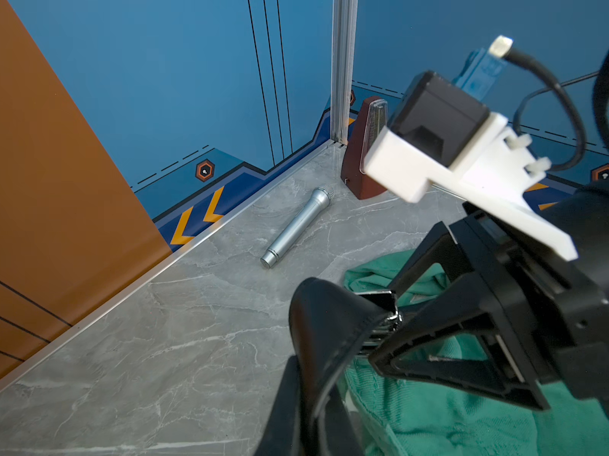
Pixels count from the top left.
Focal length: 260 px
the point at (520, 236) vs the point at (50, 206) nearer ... the point at (520, 236)
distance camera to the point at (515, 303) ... 10.5 cm
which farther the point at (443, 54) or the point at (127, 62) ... the point at (443, 54)
